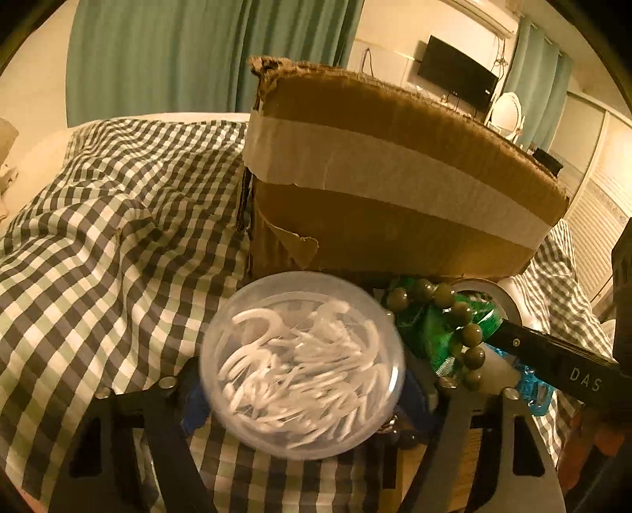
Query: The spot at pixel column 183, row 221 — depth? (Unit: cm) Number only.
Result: 20.2
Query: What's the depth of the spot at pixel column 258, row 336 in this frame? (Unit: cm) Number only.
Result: 8.2
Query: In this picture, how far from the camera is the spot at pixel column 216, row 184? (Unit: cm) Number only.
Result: 25.2
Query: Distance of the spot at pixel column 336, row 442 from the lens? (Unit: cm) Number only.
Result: 6.7
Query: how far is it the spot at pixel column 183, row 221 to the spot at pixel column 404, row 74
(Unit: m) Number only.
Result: 2.114
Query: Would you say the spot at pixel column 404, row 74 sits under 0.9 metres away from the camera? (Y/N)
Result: N
